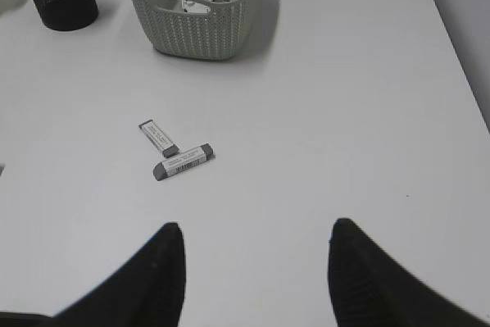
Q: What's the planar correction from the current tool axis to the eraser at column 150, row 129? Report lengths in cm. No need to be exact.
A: To center the eraser at column 150, row 129 on the tool axis, the gripper moves 11 cm to the left and 7 cm down.
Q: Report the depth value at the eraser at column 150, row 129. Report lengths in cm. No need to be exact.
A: 44 cm or so.
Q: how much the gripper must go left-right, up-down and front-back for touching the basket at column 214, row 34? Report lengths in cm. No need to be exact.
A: The basket at column 214, row 34 is 5 cm to the left, 1 cm up and 41 cm forward.
